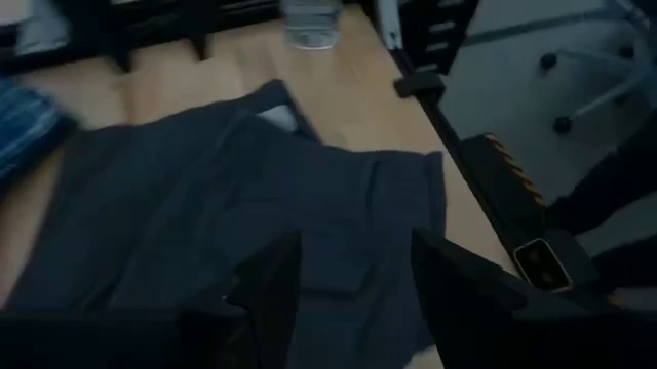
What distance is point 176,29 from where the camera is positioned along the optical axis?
441 mm

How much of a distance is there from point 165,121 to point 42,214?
0.151 meters

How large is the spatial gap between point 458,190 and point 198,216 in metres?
0.260

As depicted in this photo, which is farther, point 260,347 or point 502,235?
point 502,235

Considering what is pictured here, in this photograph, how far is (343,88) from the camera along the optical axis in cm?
41.0

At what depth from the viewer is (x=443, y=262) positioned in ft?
0.259

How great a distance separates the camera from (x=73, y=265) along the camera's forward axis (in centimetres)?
30.2

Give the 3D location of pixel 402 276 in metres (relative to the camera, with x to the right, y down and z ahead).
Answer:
(0.054, 0.067, 0.251)

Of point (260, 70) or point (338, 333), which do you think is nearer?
point (338, 333)

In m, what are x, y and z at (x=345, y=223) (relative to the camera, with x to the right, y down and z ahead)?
(0.012, 0.030, 0.275)

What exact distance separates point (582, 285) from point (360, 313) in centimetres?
18.0

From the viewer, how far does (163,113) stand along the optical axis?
38.8cm

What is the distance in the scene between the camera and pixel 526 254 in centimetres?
29.5

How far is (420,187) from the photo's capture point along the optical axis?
264mm

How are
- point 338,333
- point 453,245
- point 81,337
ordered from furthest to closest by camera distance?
1. point 338,333
2. point 453,245
3. point 81,337

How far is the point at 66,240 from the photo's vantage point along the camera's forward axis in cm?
31.3

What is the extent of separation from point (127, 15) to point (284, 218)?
1.187 feet

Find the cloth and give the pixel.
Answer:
(353, 297)
